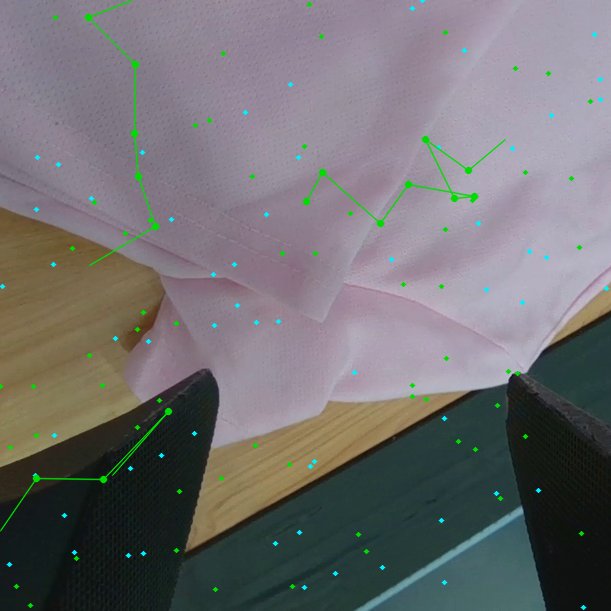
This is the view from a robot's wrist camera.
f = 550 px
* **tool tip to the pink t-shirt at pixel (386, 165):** 0.086 m
